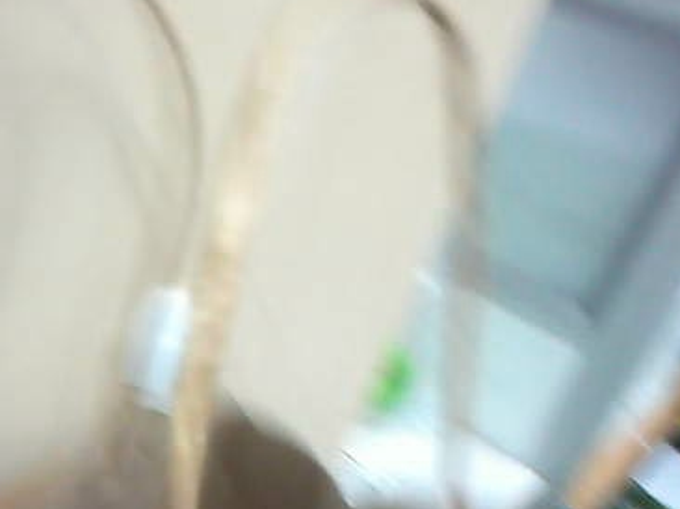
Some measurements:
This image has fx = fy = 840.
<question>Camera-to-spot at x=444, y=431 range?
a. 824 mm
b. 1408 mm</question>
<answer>a.</answer>
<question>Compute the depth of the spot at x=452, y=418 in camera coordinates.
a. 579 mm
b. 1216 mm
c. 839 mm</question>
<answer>c.</answer>
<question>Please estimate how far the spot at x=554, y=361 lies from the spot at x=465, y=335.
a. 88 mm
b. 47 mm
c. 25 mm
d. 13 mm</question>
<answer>a.</answer>
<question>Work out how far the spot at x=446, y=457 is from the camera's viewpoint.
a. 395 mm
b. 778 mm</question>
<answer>b.</answer>
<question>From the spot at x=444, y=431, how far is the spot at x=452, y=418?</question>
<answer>21 mm</answer>
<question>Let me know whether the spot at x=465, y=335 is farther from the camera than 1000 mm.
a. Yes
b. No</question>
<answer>b.</answer>
